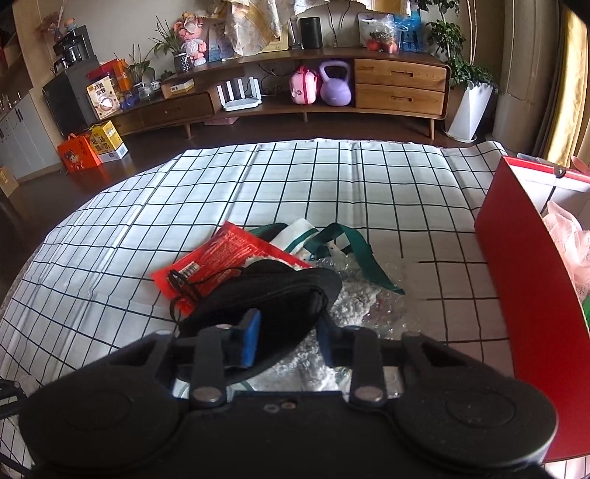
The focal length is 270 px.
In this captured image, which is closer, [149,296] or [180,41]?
[149,296]

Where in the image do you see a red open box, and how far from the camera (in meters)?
[523, 295], 0.177 meters

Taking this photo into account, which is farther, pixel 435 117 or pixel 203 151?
pixel 435 117

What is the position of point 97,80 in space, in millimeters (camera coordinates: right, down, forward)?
(-1534, -1351, 1452)

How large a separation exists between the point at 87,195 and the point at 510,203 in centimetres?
212.4

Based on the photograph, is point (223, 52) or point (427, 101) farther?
point (223, 52)

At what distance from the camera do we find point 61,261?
353 millimetres

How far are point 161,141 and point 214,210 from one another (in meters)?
1.807

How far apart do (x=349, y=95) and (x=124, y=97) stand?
1.682 m

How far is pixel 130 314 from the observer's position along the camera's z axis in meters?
0.275

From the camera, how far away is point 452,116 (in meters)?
1.251

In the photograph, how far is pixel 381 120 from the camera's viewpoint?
4.953 feet

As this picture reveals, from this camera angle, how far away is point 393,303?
0.200 m

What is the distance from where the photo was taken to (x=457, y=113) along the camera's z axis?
1205 mm

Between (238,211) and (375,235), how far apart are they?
7.17 inches

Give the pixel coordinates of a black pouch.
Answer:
(273, 295)

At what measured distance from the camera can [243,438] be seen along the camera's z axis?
44mm

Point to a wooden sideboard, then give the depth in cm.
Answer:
(398, 85), 117.0 cm

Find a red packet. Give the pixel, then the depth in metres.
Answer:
(217, 261), 0.285 metres

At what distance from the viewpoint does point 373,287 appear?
212mm

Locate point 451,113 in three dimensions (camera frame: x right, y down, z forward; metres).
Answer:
(0.930, -0.793, 1.236)
